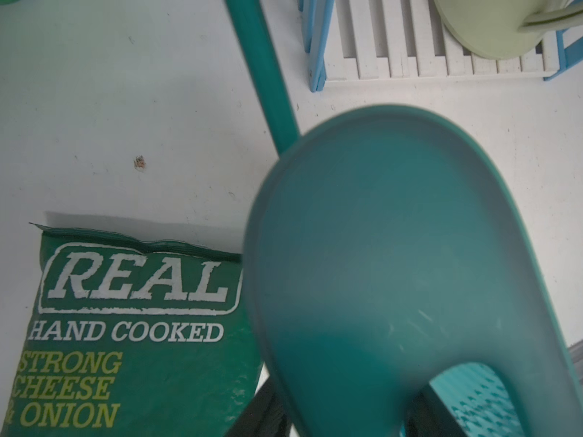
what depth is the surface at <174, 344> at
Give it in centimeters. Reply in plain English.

In this image, the depth of the surface at <174, 344> is roughly 17.9 cm.

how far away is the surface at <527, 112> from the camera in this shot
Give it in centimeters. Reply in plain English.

Along the camera's viewing axis, the surface at <527, 112> is 26.6 cm out.

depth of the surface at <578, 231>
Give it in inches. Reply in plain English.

The range from the camera to the surface at <578, 231> is 10.5 in.

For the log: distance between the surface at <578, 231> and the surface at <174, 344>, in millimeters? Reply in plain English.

The distance from the surface at <578, 231> to the surface at <174, 344> is 460 mm.

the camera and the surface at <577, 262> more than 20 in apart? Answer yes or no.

No

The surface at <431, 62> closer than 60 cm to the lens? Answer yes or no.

Yes

